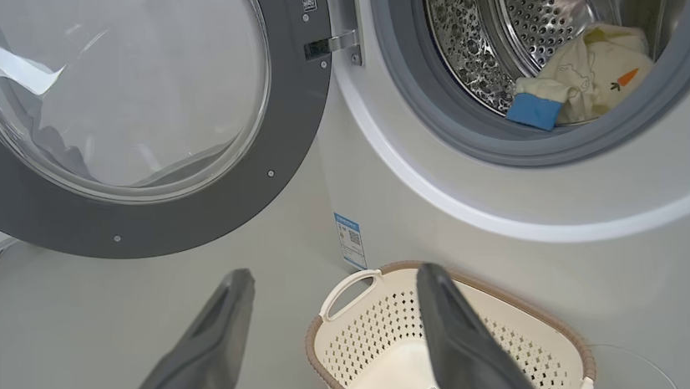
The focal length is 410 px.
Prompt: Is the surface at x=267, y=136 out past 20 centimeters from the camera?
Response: Yep

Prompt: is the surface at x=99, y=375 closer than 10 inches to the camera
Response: Nope

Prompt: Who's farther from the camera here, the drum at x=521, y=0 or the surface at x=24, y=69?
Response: I think the drum at x=521, y=0.

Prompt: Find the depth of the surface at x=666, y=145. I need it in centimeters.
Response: Depth: 32.0 centimeters.

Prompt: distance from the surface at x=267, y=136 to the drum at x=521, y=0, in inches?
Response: Best guess: 16.7 inches.

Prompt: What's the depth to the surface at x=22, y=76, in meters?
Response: About 0.364 meters from the camera.

